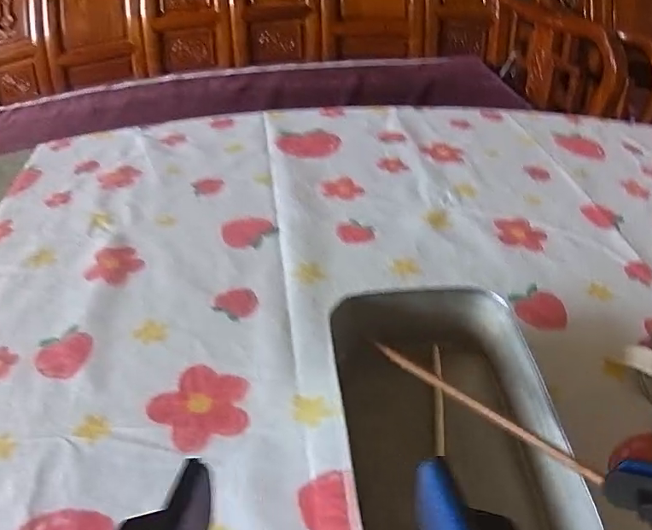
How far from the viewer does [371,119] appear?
0.699 meters

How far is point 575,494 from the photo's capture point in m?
0.238

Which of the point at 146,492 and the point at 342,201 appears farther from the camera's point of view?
the point at 342,201

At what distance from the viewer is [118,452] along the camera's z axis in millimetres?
302

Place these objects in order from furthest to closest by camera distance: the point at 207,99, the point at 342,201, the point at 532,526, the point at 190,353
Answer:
1. the point at 207,99
2. the point at 342,201
3. the point at 190,353
4. the point at 532,526

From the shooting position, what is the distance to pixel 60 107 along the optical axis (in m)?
1.109

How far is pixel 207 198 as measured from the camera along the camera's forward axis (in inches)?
21.09

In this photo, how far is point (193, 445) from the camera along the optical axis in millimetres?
309

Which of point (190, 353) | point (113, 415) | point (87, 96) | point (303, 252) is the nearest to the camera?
point (113, 415)

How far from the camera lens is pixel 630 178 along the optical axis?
2.015ft

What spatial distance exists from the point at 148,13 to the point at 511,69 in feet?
2.975

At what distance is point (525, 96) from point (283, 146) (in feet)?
2.545

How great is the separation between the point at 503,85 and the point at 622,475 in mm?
1138

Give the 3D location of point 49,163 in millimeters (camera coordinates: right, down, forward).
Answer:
(-365, -146, 624)

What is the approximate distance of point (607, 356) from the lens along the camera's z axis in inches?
14.64

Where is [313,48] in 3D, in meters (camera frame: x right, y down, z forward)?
(-0.029, -0.556, 1.263)

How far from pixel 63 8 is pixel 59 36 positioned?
7.5 cm

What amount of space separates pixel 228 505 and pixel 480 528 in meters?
0.221

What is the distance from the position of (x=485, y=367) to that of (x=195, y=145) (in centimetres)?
45.0

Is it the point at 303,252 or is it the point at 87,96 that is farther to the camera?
the point at 87,96

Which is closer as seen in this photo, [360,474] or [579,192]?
[360,474]

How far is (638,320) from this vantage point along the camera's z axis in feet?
1.326

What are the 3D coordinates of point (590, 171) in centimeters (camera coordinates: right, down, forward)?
(34.1, -13.2, 61.7)
